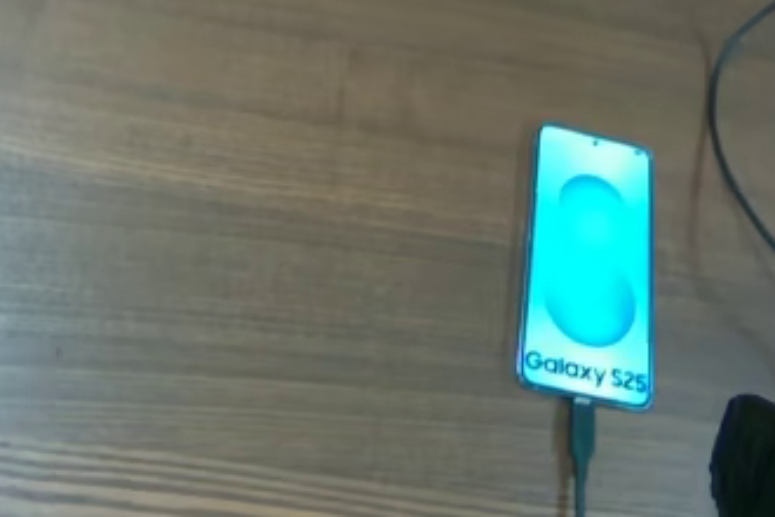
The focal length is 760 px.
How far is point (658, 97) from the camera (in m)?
0.46
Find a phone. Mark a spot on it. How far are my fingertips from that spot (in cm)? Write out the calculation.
Where the fingertips would meet: pixel (348, 436), depth ≈ 9.5 cm
Phone: pixel (585, 254), depth ≈ 40.0 cm
Forward = object depth − fingertip depth = 40.0 − 9.5 = 30.5 cm
Right of the fingertips ≈ 12.2 cm
Down from the fingertips ≈ 1.2 cm
Straight-line distance = √(forward² + right² + down²) = √(30.5² + 12.2² + 1.2²) = 32.9 cm
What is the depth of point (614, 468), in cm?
36.6
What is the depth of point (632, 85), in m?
0.46
